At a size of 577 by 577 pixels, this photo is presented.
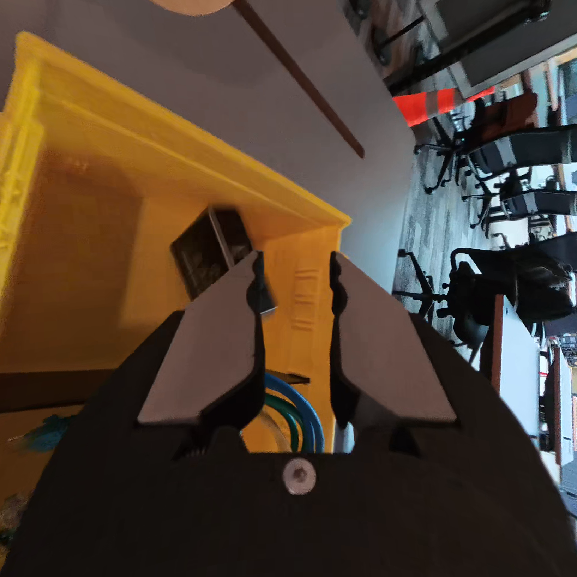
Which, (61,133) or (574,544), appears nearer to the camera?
(574,544)

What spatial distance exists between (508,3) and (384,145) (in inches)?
12.25

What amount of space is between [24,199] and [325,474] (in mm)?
165

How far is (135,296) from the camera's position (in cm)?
22.4

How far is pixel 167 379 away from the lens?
73 millimetres

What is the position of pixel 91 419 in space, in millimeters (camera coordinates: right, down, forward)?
(-43, 28, 65)

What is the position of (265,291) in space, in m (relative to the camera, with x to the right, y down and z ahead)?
(-0.018, 0.002, 0.239)

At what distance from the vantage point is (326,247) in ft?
0.837

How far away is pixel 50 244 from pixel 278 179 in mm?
156

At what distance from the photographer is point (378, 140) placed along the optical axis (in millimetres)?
477

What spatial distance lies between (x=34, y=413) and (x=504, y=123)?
2.765 meters

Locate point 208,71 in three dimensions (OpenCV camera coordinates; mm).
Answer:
(-75, -207, 268)

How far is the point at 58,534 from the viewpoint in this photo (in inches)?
1.91

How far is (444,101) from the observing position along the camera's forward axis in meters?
1.366

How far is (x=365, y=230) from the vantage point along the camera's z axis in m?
0.447

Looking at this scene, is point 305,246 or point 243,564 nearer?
point 243,564

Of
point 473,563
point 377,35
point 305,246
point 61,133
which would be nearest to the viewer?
point 473,563

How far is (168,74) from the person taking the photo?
0.243 meters

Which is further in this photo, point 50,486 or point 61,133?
point 61,133

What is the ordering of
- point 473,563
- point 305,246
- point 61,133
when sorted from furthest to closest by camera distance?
point 305,246 → point 61,133 → point 473,563

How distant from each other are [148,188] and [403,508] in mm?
231

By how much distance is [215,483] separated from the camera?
50 mm

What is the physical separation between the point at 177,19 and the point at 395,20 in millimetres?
2818
